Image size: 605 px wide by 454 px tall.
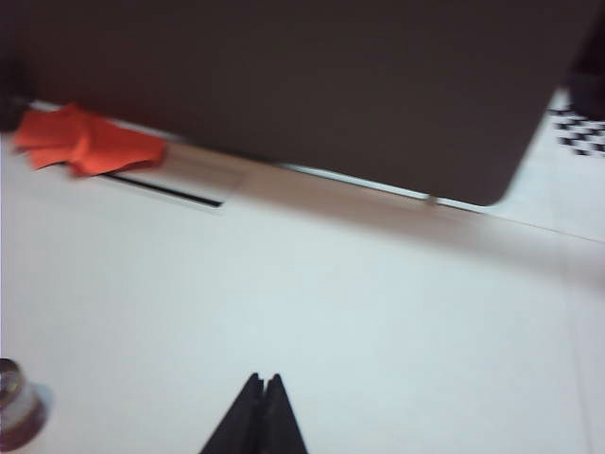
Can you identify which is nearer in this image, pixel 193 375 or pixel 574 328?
pixel 193 375

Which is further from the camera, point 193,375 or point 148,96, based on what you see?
point 148,96

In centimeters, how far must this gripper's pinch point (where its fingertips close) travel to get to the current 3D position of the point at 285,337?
42.0

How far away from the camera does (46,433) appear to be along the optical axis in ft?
1.342

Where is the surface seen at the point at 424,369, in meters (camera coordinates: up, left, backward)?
(-0.161, -0.131, -0.485)

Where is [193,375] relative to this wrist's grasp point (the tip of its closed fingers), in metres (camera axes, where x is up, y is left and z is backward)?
(-0.124, 0.114, -0.367)

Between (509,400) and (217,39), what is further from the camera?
(217,39)

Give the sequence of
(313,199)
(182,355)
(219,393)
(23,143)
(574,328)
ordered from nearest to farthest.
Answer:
(219,393)
(182,355)
(574,328)
(313,199)
(23,143)

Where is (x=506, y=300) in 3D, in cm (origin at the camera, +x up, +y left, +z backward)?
(-9.8, -26.0, -56.7)

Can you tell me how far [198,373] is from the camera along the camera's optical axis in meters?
0.465

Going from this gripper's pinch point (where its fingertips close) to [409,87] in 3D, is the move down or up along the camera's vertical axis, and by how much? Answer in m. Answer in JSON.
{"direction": "up", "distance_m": 0.221}

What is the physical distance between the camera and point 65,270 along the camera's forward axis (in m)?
0.561

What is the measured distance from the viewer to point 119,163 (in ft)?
2.353

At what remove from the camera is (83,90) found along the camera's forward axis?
775 mm

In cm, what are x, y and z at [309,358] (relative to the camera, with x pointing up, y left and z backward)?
(-15.0, -0.2, -48.6)

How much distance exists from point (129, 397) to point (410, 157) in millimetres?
482

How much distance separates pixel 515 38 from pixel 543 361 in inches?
14.71

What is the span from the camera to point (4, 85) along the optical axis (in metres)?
0.759

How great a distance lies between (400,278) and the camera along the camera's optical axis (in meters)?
0.583

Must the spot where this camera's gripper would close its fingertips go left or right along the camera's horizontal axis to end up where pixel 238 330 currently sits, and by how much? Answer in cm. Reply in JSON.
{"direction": "left", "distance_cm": 7.3}

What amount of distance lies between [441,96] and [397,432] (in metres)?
0.410

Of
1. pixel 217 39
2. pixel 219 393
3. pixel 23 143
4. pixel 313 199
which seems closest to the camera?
pixel 219 393

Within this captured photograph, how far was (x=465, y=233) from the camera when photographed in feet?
2.167

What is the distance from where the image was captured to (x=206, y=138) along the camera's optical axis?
2.482 ft

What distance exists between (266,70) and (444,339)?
439mm

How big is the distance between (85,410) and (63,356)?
2.92 inches

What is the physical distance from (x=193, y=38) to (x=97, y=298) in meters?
0.386
